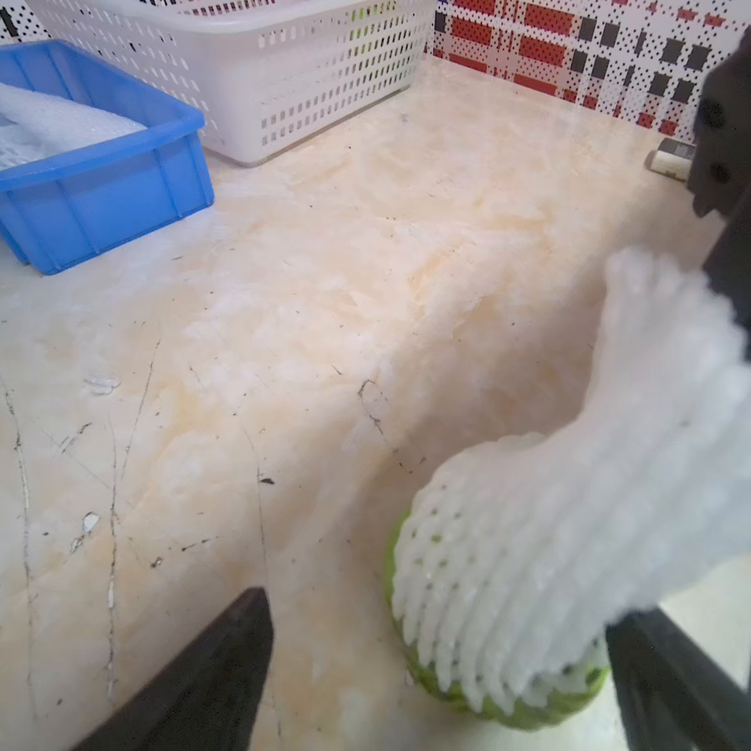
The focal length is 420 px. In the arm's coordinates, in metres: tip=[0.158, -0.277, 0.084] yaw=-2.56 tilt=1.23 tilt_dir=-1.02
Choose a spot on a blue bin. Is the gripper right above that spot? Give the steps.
Blue bin: at (66, 207)
Going straight down, the gripper lands at: (421, 678)
Offset right in the picture ≈ -0.217 m
Offset up in the picture ≈ 0.206 m
Picture right, in the arm's axes = (cos(yaw), sin(yaw)) = (cos(-2.56), sin(-2.56)) = (-0.836, -0.549)
Picture up, in the arm's axes = (-sin(yaw), cos(yaw)) = (0.549, -0.836)
Move = offset right * picture right + offset up * picture up = -0.217 * (-0.836, -0.549) + 0.206 * (0.549, -0.836) = (0.295, -0.053) m
Goal = tip + move = (0.158, -0.277) + (0.295, -0.053) = (0.453, -0.330) m
Length of the move = sqrt(0.295^2 + (-0.053)^2) = 0.300 m
Lined up (within 0.02 m)? 0.300 >= 0.02, so no
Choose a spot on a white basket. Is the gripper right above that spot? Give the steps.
White basket: at (278, 66)
Going straight down, the gripper lands at: (421, 678)
Offset right in the picture ≈ -0.122 m
Offset up in the picture ≈ 0.348 m
Picture right, in the arm's axes = (cos(yaw), sin(yaw)) = (cos(-2.56), sin(-2.56)) = (-0.836, -0.549)
Picture up, in the arm's axes = (-sin(yaw), cos(yaw)) = (0.549, -0.836)
Move = offset right * picture right + offset up * picture up = -0.122 * (-0.836, -0.549) + 0.348 * (0.549, -0.836) = (0.293, -0.224) m
Goal = tip + move = (0.158, -0.277) + (0.293, -0.224) = (0.451, -0.501) m
Length of the move = sqrt(0.293^2 + (-0.224)^2) = 0.369 m
Lined up (within 0.02 m)? 0.369 >= 0.02, so no
